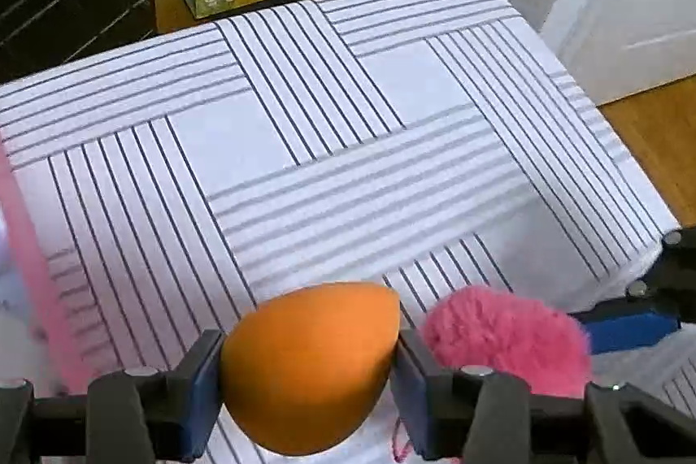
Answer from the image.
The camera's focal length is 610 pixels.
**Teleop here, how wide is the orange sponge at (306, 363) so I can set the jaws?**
Roughly 3.8 centimeters

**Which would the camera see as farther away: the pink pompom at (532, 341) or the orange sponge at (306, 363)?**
The pink pompom

